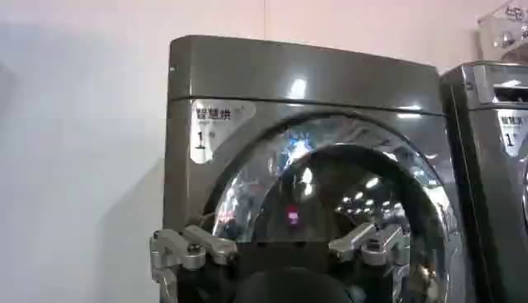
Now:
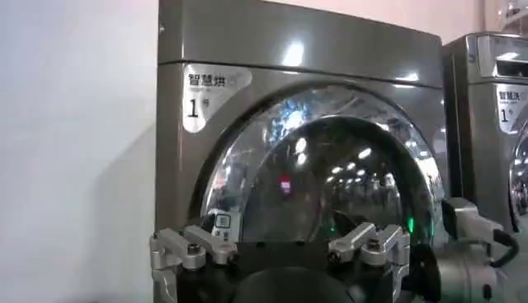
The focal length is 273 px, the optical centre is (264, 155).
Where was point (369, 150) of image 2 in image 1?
[376, 179]
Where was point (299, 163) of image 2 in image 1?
[306, 193]
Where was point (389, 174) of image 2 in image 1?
[399, 204]
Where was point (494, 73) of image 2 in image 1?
[493, 99]
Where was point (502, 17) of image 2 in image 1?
[499, 48]
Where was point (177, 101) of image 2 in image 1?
[185, 134]
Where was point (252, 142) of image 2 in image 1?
[257, 172]
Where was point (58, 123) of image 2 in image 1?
[71, 159]
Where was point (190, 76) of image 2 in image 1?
[198, 110]
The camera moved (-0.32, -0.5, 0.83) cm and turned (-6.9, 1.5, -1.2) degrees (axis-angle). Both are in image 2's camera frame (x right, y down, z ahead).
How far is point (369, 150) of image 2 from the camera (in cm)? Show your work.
In image 1: (376, 179)
Lens distortion: small
Corrected for the turn = (376, 179) rotated by (6.9, -1.5, 1.2) degrees = (367, 148)
Disparity in x = 367 - 369 = -2 px, too small to triangulate
Depth by eye ~ 58.9 cm
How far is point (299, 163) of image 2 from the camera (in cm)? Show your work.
In image 1: (306, 193)
Lens distortion: small
Corrected for the turn = (306, 193) rotated by (6.9, -1.5, 1.2) degrees = (298, 161)
Disparity in y = 161 - 163 = -2 px, too small to triangulate
Depth by eye ~ 55.4 cm
